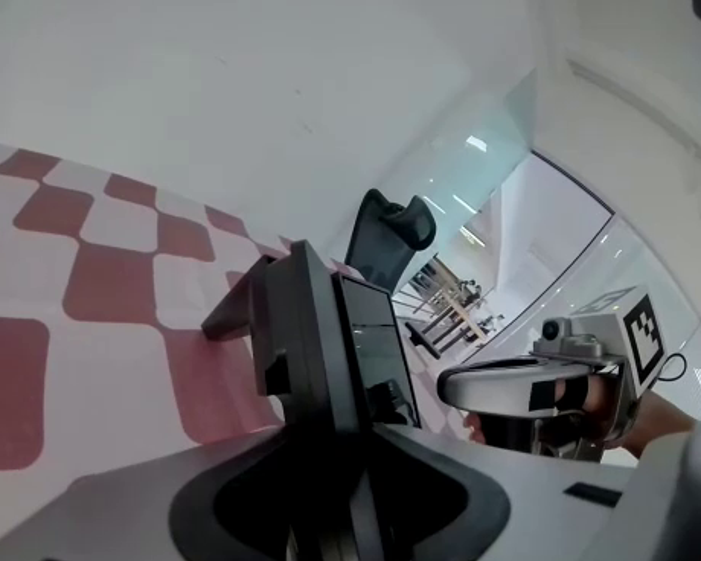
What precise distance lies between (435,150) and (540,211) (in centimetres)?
177.4

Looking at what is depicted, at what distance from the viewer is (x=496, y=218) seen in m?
2.745

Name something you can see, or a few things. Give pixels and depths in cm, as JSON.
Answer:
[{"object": "telephone", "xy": [320, 340], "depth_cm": 9.7}]

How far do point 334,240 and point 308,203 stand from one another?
1.005 feet

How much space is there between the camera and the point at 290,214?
106.2cm

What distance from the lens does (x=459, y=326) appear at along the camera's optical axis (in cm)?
337.7

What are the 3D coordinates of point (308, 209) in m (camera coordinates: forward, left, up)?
(1.102, 0.200, 0.348)

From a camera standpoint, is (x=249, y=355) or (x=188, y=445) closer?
(x=188, y=445)

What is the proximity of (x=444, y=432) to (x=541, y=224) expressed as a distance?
2929 millimetres

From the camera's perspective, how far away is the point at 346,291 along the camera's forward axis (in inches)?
5.67

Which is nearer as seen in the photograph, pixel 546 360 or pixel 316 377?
pixel 316 377

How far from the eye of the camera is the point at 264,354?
10.5cm

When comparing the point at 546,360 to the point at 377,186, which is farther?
the point at 377,186

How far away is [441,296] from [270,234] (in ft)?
11.556

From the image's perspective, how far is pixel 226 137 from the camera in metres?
0.690

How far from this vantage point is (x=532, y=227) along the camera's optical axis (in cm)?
238.9

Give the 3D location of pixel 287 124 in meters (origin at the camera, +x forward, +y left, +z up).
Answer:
(0.779, 0.226, 0.592)

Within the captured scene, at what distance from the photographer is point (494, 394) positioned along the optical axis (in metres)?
0.119
